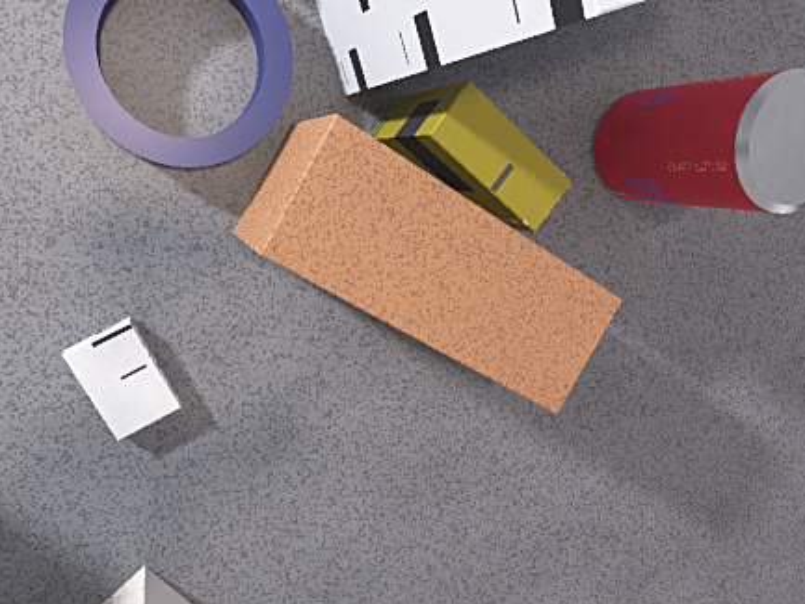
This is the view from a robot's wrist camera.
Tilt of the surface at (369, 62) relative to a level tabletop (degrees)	90
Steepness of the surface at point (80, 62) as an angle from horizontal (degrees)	0
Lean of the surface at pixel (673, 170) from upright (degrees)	0
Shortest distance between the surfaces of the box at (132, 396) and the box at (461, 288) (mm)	69
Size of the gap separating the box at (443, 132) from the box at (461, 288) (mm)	5
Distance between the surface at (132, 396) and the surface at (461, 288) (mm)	181
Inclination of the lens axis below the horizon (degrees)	68
